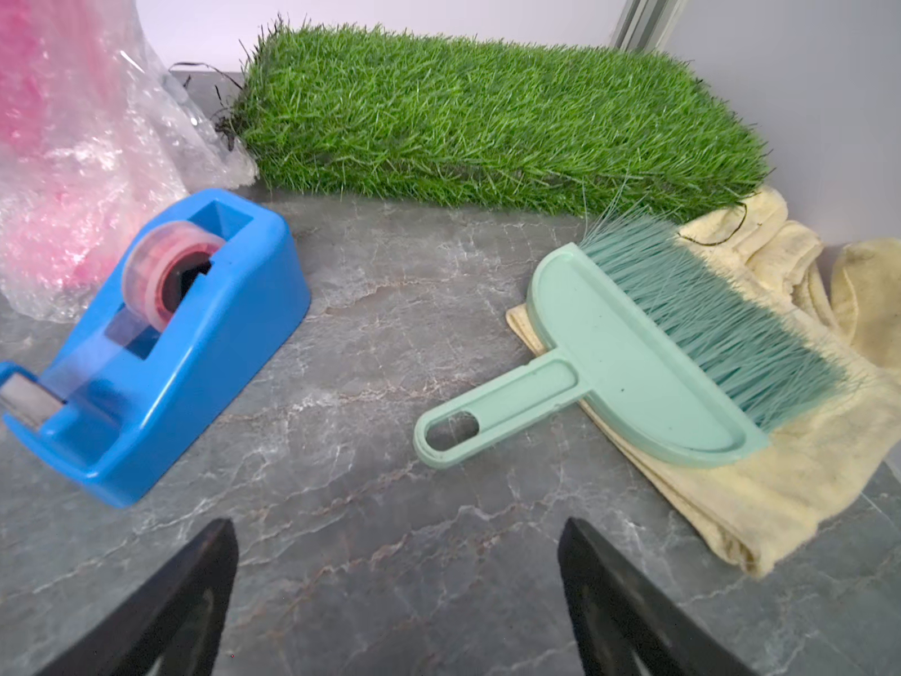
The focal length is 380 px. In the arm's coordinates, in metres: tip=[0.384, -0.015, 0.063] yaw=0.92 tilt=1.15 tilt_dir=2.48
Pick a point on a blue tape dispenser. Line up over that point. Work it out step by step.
Blue tape dispenser: pixel (156, 345)
Going straight down, the gripper lands at: (391, 578)
Error right in the image ≈ -0.086 m
Error up in the image ≈ 0.060 m
Image right, in the arm's axes = (cos(yaw), sin(yaw)) = (cos(0.92), sin(0.92)) = (0.606, 0.796)
Image up, in the arm's axes = (-sin(yaw), cos(yaw)) = (-0.796, 0.606)
Move = error right × image right + error up × image up = -0.086 × (0.606, 0.796) + 0.060 × (-0.796, 0.606) = (-0.100, -0.032) m
Target = tip + move = (0.384, -0.015) + (-0.100, -0.032) = (0.284, -0.047) m
Distance to move = √((-0.100)² + (-0.032)²) = 0.105 m
Lined up before moving (within 0.02 m)? 0.105 ≥ 0.02, so no
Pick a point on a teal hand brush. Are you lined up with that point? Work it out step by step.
Teal hand brush: pixel (641, 350)
Going straight down, the gripper lands at: (391, 578)
Error right in the image ≈ 0.117 m
Error up in the image ≈ 0.086 m
Image right, in the arm's axes = (cos(yaw), sin(yaw)) = (cos(0.92), sin(0.92)) = (0.606, 0.796)
Image up, in the arm's axes = (-sin(yaw), cos(yaw)) = (-0.796, 0.606)
Move = error right × image right + error up × image up = 0.117 × (0.606, 0.796) + 0.086 × (-0.796, 0.606) = (0.002, 0.145) m
Target = tip + move = (0.384, -0.015) + (0.002, 0.145) = (0.386, 0.130) m
Distance to move = √(0.002² + 0.145²) = 0.145 m
Lined up (within 0.02 m)? 0.145 ≥ 0.02, so no
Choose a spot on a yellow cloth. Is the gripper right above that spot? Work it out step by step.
Yellow cloth: pixel (815, 437)
Going straight down, the gripper lands at: (391, 578)
Error right in the image ≈ 0.182 m
Error up in the image ≈ 0.050 m
Image right, in the arm's axes = (cos(yaw), sin(yaw)) = (cos(0.92), sin(0.92)) = (0.606, 0.796)
Image up, in the arm's axes = (-sin(yaw), cos(yaw)) = (-0.796, 0.606)
Move = error right × image right + error up × image up = 0.182 × (0.606, 0.796) + 0.050 × (-0.796, 0.606) = (0.070, 0.175) m
Target = tip + move = (0.384, -0.015) + (0.070, 0.175) = (0.454, 0.160) m
Distance to move = √(0.070² + 0.175²) = 0.188 m
Lined up (within 0.02 m)? 0.188 ≥ 0.02, so no
